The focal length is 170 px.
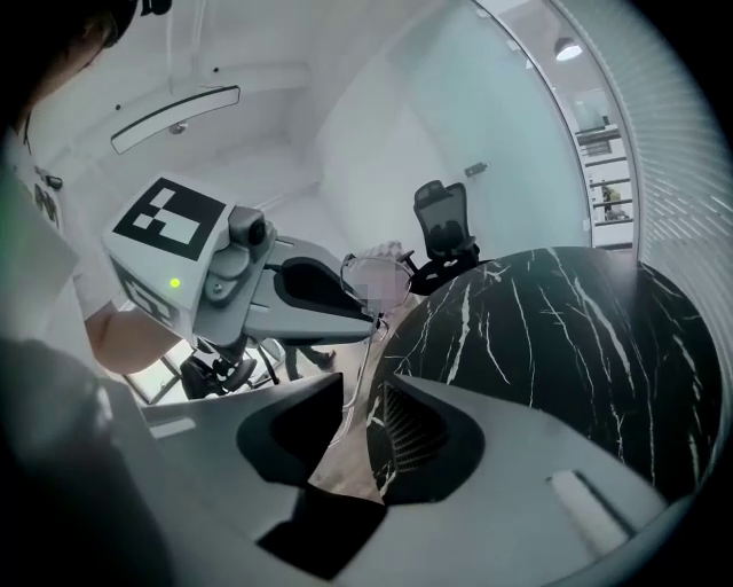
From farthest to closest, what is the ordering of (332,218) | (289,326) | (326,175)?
(332,218)
(326,175)
(289,326)

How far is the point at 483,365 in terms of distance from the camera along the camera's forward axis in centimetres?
29.7

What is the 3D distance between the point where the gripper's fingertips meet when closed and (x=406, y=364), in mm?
366

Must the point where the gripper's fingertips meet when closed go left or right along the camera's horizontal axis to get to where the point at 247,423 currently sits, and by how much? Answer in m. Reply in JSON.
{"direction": "left", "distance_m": 0.035}

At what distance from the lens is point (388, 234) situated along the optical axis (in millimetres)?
2365

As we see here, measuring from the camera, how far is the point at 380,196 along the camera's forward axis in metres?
2.054

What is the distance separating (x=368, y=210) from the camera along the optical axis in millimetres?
2335

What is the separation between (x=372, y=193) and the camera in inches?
82.39

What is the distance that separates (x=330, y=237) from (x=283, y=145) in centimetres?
189.9

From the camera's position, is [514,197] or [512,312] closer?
[512,312]

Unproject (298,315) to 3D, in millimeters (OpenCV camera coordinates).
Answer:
(-45, 18, 112)

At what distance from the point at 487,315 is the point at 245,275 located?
1.633 ft

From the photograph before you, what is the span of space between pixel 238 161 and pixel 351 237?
2.286 metres

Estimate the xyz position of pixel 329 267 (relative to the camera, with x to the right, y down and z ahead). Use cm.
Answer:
(-3.2, -1.9, 14.9)

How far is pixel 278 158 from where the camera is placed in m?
2.273

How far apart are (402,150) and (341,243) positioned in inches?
78.07

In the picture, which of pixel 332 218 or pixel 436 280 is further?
pixel 332 218

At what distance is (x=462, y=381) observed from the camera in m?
0.298

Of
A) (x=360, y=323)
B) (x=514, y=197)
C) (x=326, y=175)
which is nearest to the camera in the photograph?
(x=360, y=323)

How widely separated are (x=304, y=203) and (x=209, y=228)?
10.726 ft

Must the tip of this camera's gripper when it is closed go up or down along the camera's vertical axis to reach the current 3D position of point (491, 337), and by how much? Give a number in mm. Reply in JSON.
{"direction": "down", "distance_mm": 57}

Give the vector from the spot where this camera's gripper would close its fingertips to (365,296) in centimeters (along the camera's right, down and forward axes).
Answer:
(0.7, -4.7, 4.0)

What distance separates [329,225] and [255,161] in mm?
1674

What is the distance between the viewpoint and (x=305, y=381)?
8.7 cm

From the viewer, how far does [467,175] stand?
1214 mm

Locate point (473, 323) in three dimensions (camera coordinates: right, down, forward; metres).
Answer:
(0.280, 0.089, 0.399)
